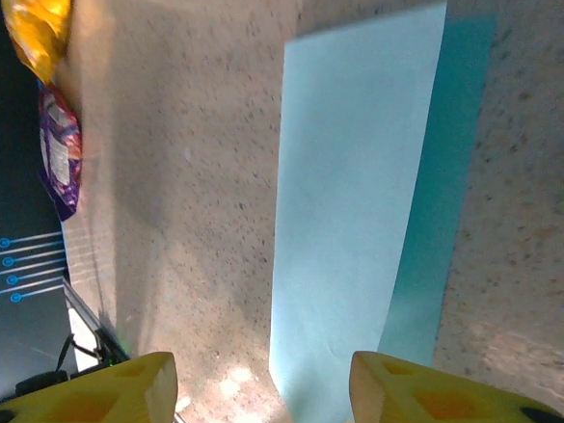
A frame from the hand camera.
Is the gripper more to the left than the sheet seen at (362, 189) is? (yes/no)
yes
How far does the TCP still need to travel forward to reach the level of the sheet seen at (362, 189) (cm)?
about 9.7cm
